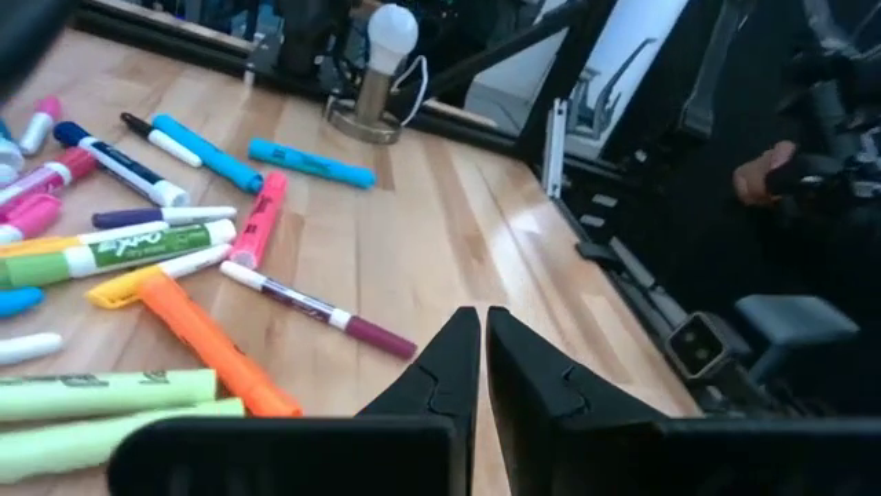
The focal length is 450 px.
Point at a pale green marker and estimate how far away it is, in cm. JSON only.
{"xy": [41, 397], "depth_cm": 17.8}
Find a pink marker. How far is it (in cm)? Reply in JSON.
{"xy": [47, 115], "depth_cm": 34.1}
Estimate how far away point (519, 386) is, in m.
0.08
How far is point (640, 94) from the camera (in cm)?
277.8
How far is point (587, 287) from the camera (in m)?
0.45
